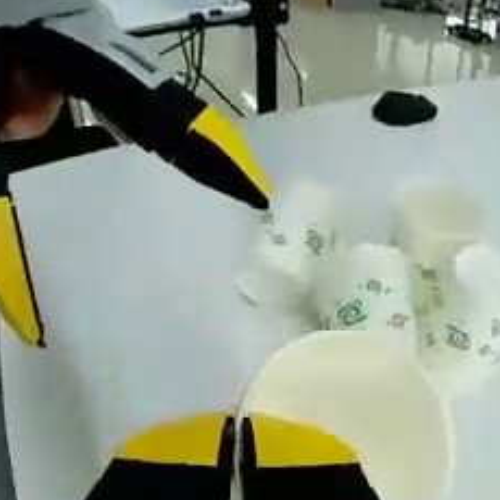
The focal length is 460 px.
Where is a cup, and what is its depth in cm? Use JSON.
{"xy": [296, 242], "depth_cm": 32.1}
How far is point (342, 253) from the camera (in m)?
0.303
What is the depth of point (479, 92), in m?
0.735
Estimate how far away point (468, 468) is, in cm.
21.9
